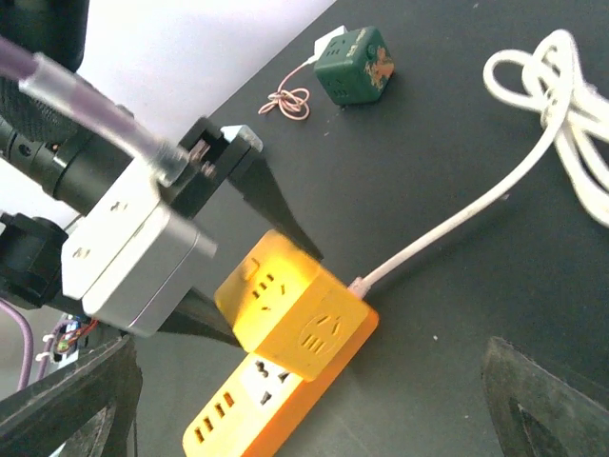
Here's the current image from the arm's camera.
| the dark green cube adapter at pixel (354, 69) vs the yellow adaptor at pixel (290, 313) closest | yellow adaptor |
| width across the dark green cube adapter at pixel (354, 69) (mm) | 77 |
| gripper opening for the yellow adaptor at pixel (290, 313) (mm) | 81 |
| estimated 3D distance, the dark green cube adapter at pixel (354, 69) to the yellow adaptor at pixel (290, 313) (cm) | 26.5 |
